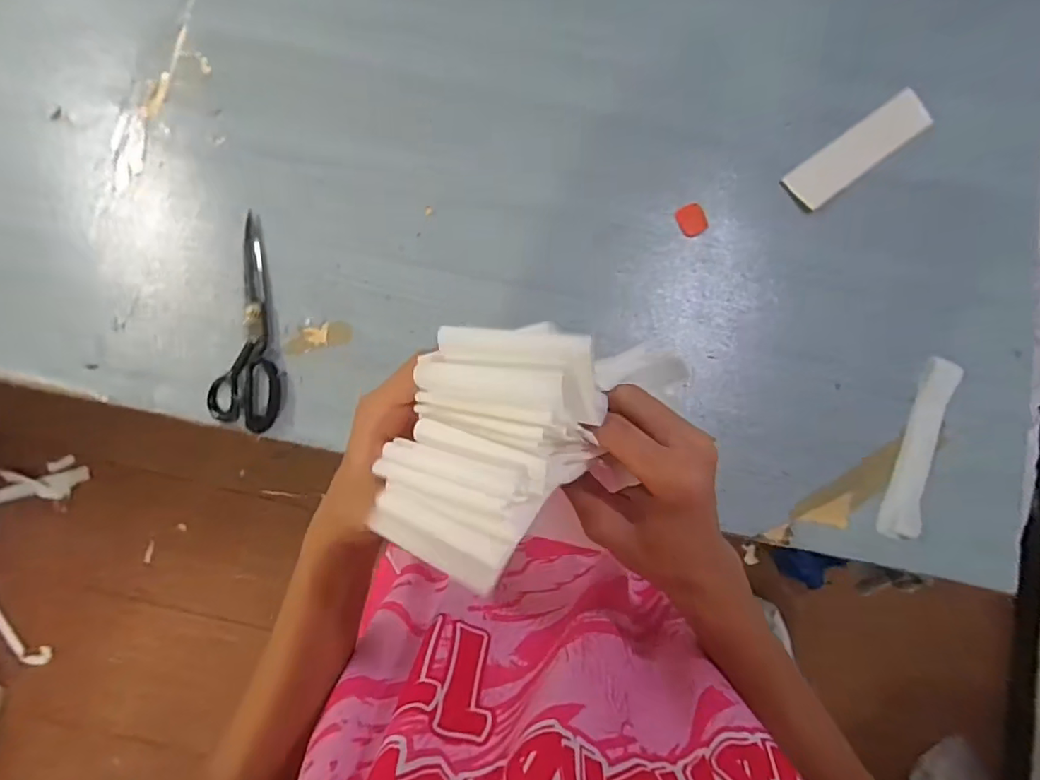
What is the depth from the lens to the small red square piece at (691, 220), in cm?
74.7
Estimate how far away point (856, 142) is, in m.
0.756
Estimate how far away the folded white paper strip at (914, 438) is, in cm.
69.2
